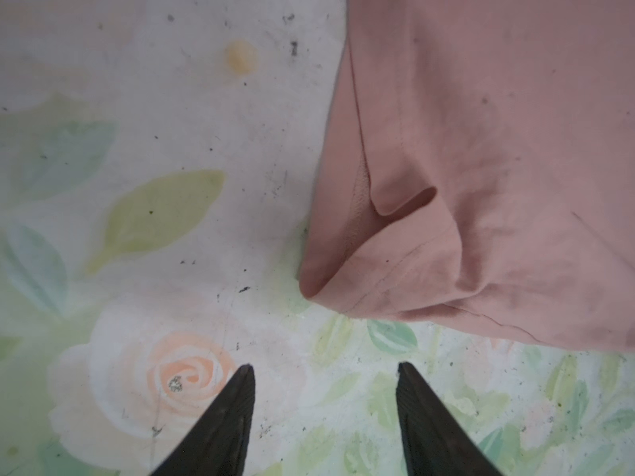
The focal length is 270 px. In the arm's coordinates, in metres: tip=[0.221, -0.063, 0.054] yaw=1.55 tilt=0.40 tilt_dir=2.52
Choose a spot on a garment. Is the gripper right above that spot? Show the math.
Garment: pixel (547, 250)
Where the gripper would land: (304, 322)
Error right in the image: about 0.144 m
Error up in the image: about 0.029 m
Image right, in the arm's axes = (cos(yaw), sin(yaw)) = (cos(1.55), sin(1.55)) = (0.021, 1.000)
Image up, in the arm's axes = (-sin(yaw), cos(yaw)) = (-1.000, 0.021)
Move = error right * image right + error up * image up = 0.144 * (0.021, 1.000) + 0.029 * (-1.000, 0.021) = (-0.026, 0.145) m
New position = tip + move = (0.221, -0.063) + (-0.026, 0.145) = (0.195, 0.082) m
Length of the move = sqrt((-0.026)^2 + 0.145^2) = 0.147 m
Lined up (within 0.02 m)? 0.147 >= 0.02, so no
